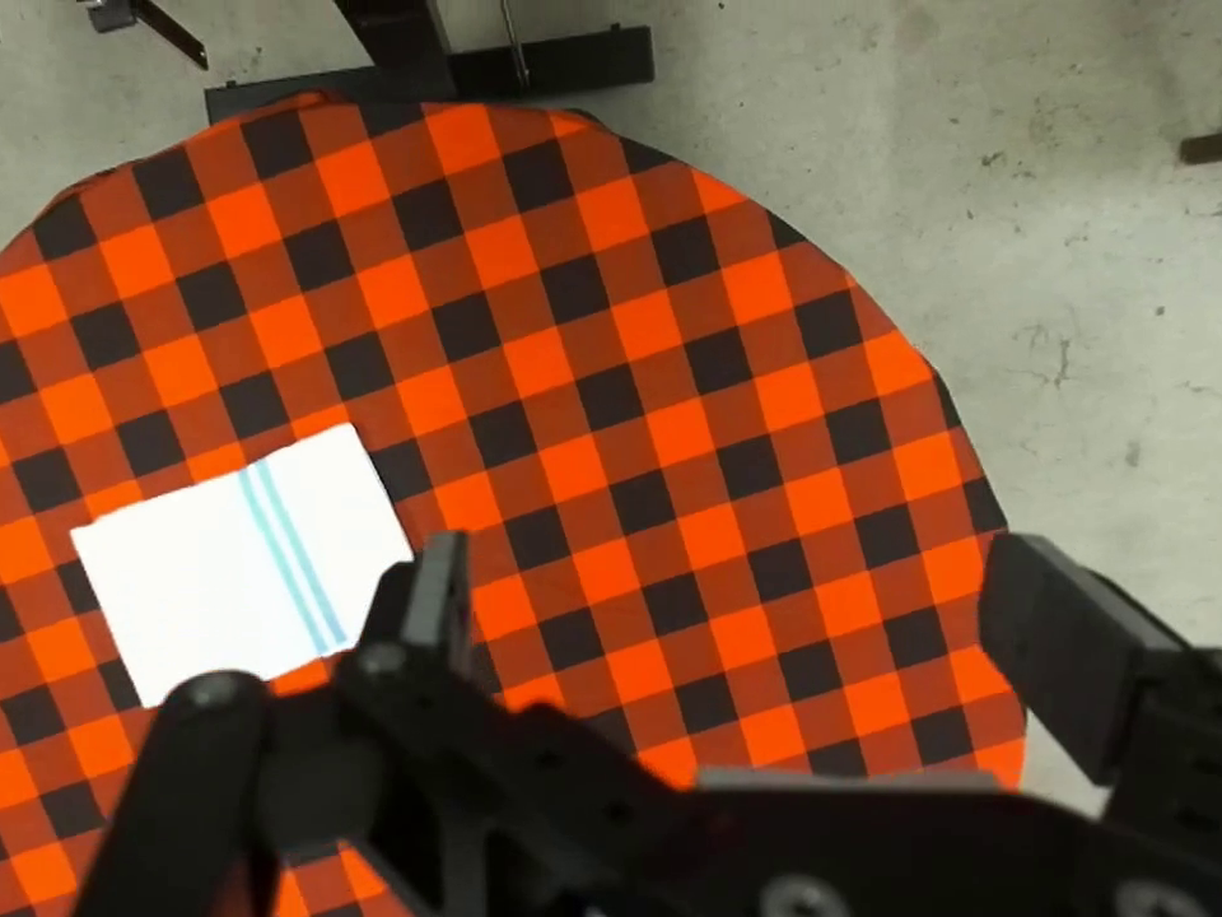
<question>Next: overall length of the towel. Report lengths in mm. Leave out the unit.</question>
<answer>230</answer>
<question>Say the depth of the towel. Report lengths in mm. Leave out the unit.</question>
<answer>692</answer>
<question>Set the gripper width for the towel: how wide is it, in mm? Leave out the unit.</question>
<answer>152</answer>
